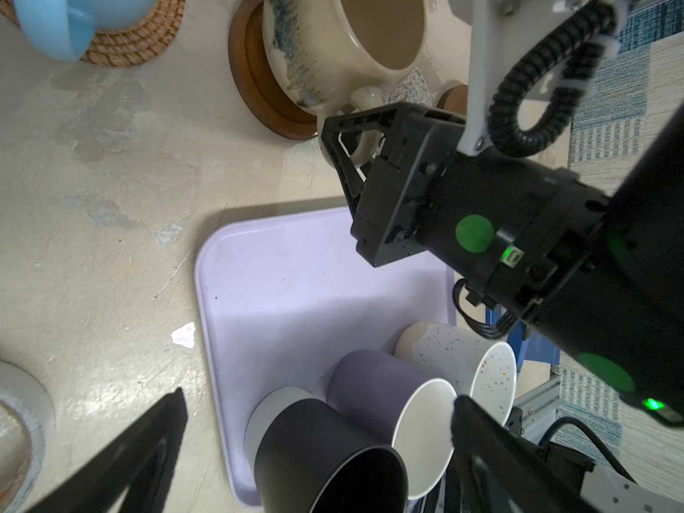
(1) Which of these two is farther away from the gripper's fingertips: the beige mug or the wooden coaster at (x=266, y=100)? Answer in JSON.
Solution: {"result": "wooden coaster"}
(2) Along the horizontal axis of the image, is the beige mug left or right of the speckled white cup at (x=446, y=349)? Answer in JSON.
Solution: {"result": "left"}
(3) To place the beige mug at the speckled white cup, would a person move it down or up in the picture? Answer in JSON.
Solution: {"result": "down"}
(4) If the gripper travels 9 cm the way it's pointing, do its fingertips stop short of the point level with the speckled white cup? Answer in JSON.
Solution: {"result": true}
